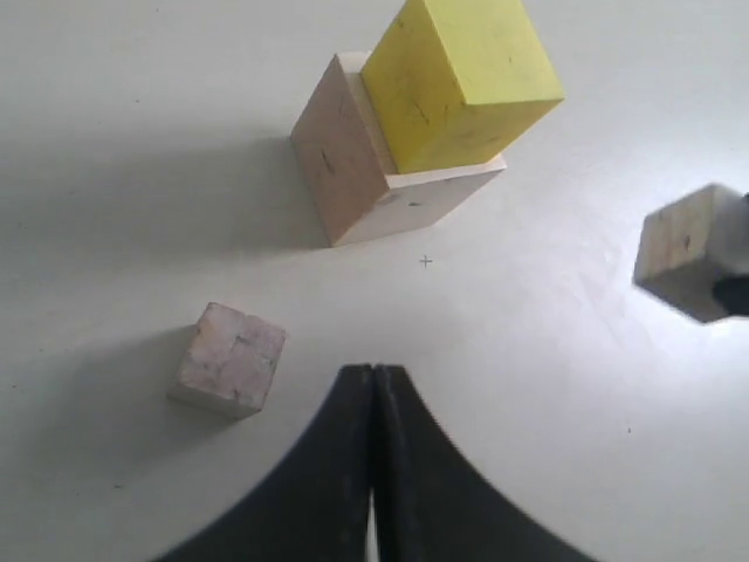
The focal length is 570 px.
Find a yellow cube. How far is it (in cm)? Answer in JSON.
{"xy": [459, 75], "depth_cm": 23.7}
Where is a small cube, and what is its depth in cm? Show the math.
Position in the image: (225, 377)
Edges: (189, 348), (272, 377)
Span in the image = √((272 − 189)² + (377 − 348)²) = 88 px
True span ≈ 3.8 cm
Distance = focal length × true span / span in the image = 570 × 3.8 / 88 = 24.6 cm
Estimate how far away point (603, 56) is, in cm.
53.8
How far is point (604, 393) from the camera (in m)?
0.391
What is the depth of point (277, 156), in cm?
35.1
